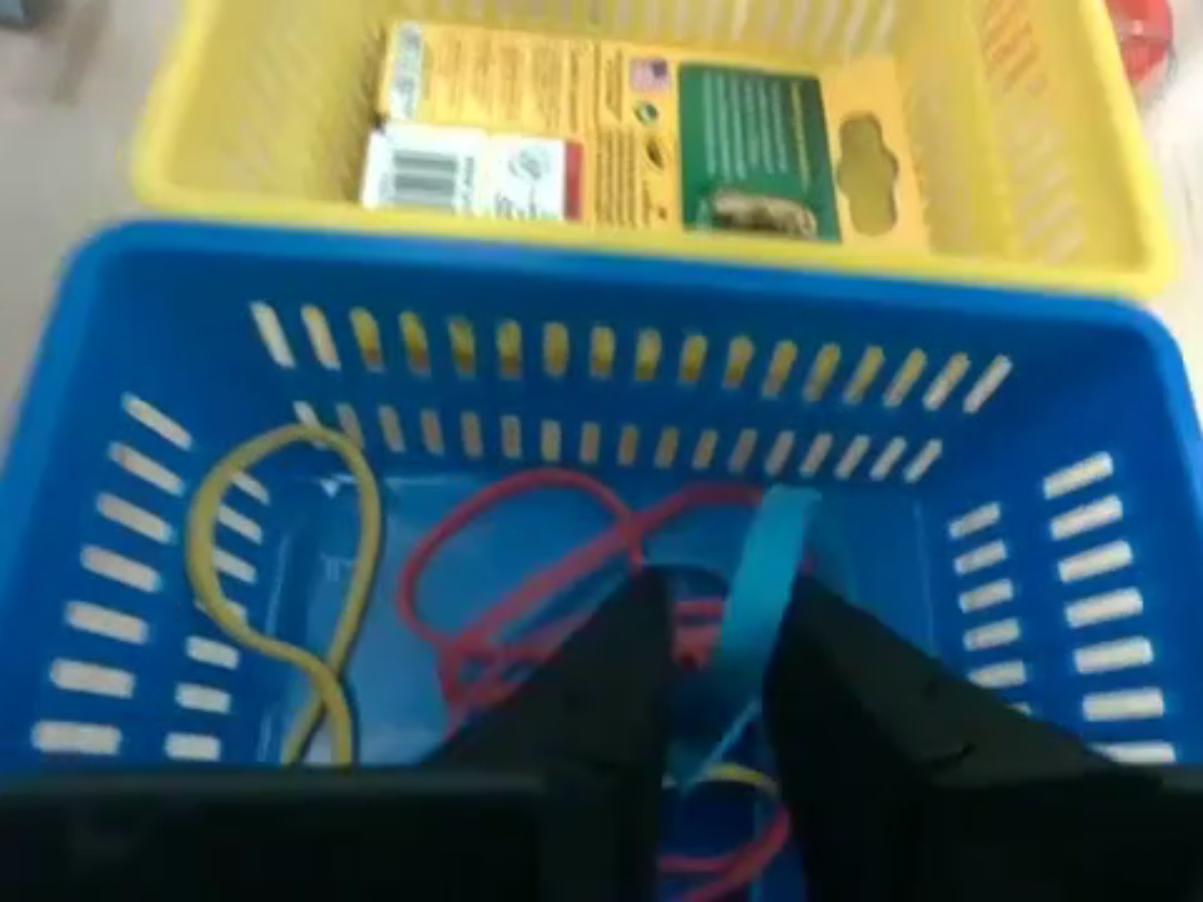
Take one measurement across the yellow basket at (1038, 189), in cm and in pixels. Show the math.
True span ≈ 15.1 cm
Edge pixels: (165, 67), (1144, 151)
Apparent span = √((1144 − 165)² + (151 − 67)²) = 983 px
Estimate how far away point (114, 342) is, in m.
0.102
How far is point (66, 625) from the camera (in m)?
0.096
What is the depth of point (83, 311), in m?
0.098
